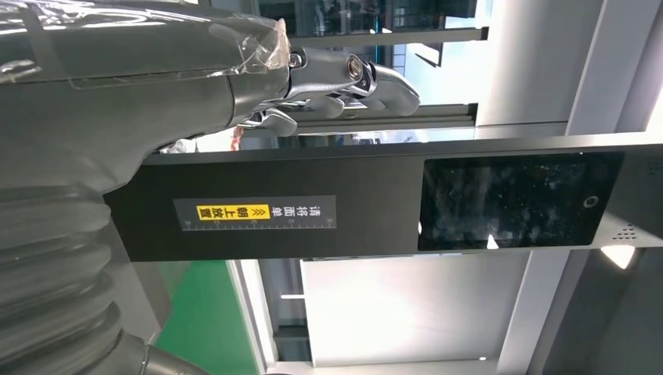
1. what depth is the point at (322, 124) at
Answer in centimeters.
236.3
